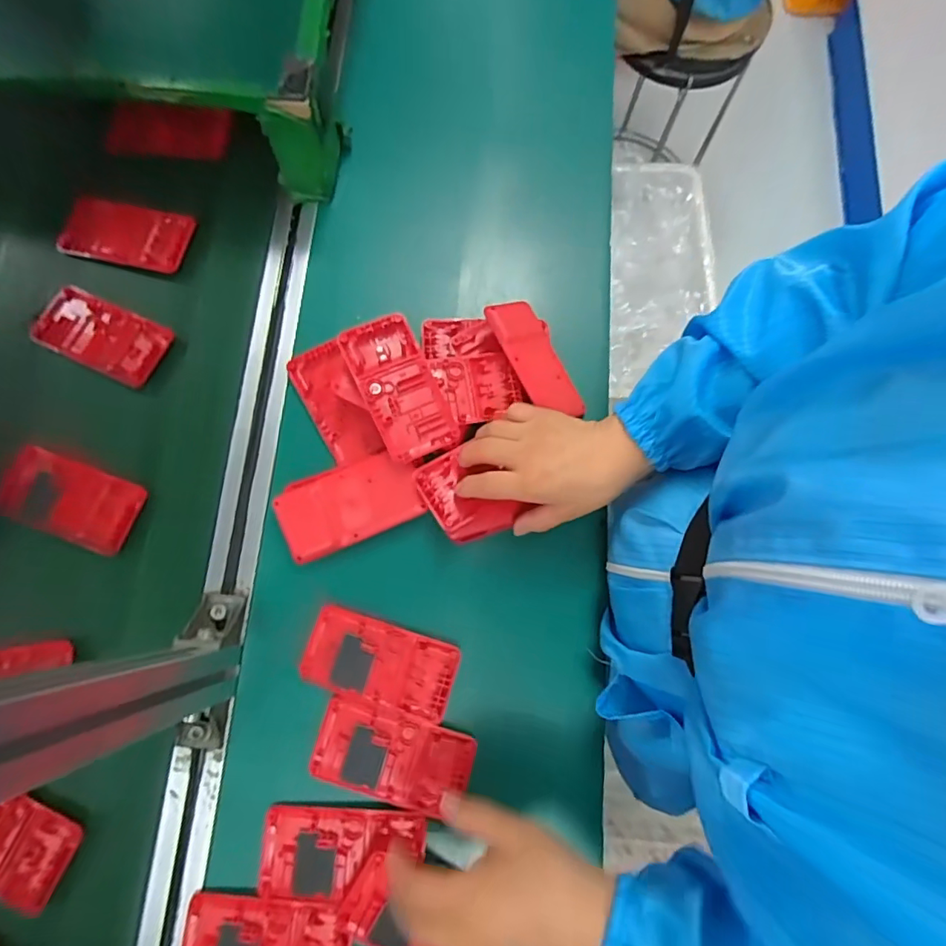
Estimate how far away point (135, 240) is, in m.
0.50
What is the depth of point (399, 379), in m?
0.41
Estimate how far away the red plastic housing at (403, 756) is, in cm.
39.5
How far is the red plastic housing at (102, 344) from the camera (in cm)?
47.2
